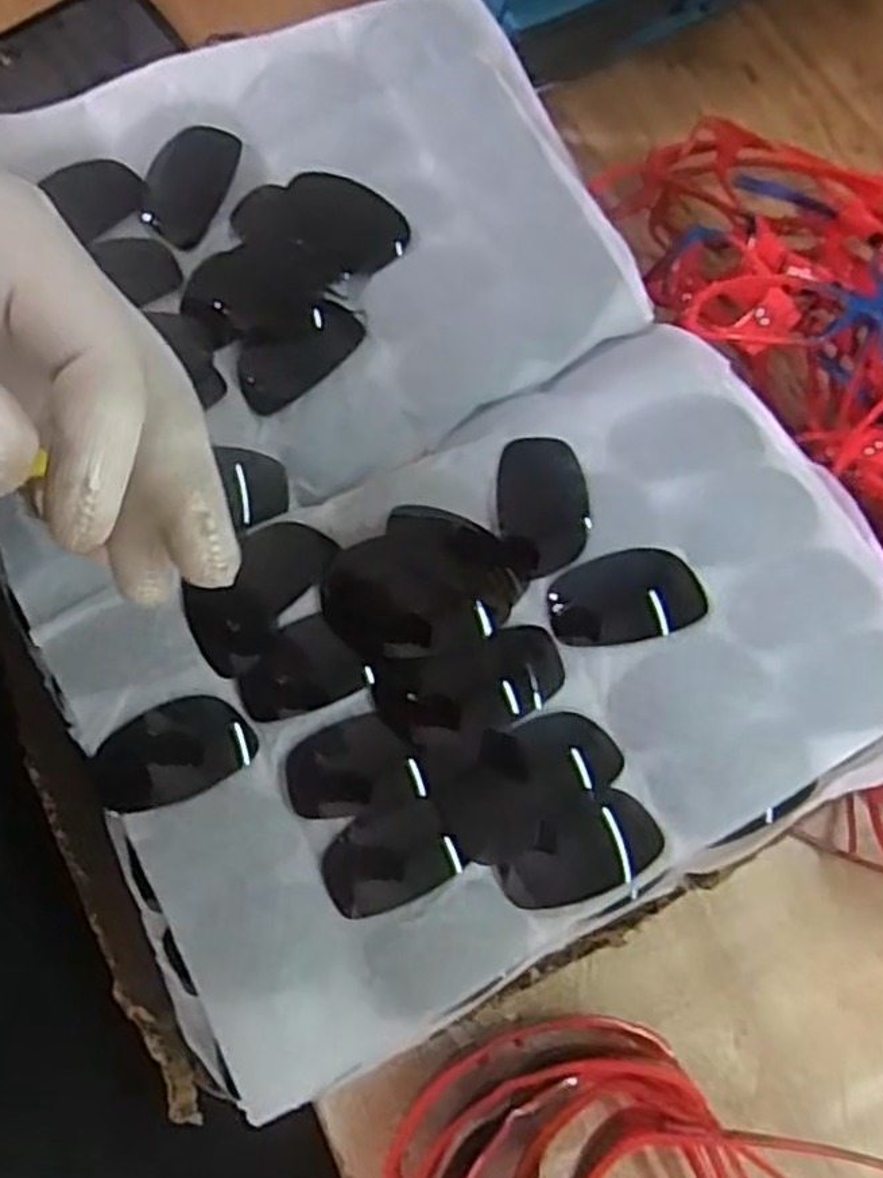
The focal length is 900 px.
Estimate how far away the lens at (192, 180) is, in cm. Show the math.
Edge pixels: (219, 128), (163, 240)
Actual size ≈ 5.1 cm
Apparent size = √((219 - 163)² + (240 - 128)²) = 125 px
Distance from the camera = focal length · actual size / apparent size = 900 · 5.1 / 125 = 36.7 cm
